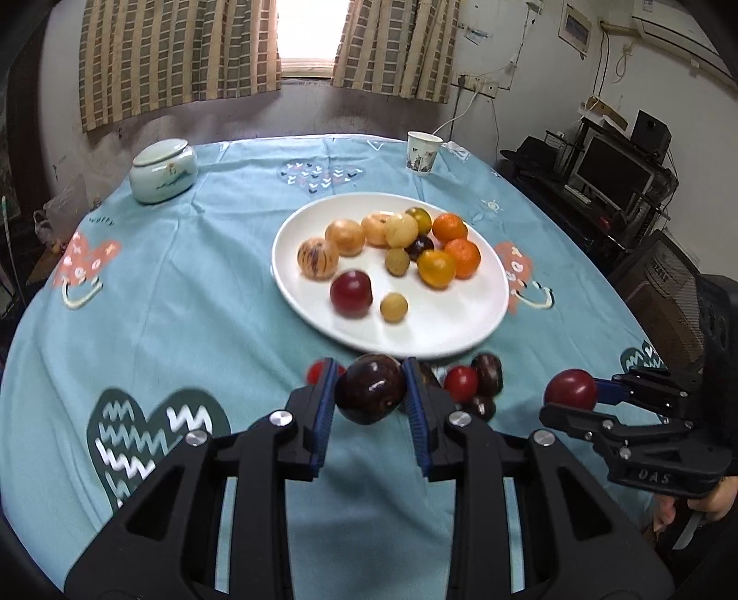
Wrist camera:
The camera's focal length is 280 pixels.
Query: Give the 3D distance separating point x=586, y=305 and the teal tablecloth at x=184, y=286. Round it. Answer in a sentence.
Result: My estimate is 21 inches.
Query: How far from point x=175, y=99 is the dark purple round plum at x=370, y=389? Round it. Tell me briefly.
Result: approx 44 inches
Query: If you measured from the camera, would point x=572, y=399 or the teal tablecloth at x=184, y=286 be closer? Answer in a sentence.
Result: The nearer one is point x=572, y=399.
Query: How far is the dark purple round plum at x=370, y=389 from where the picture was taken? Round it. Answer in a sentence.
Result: The camera is 4 inches from the dark purple round plum at x=370, y=389.
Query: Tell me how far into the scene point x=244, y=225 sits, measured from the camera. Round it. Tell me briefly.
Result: Estimated at 14 inches.
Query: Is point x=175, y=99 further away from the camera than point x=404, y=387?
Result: Yes
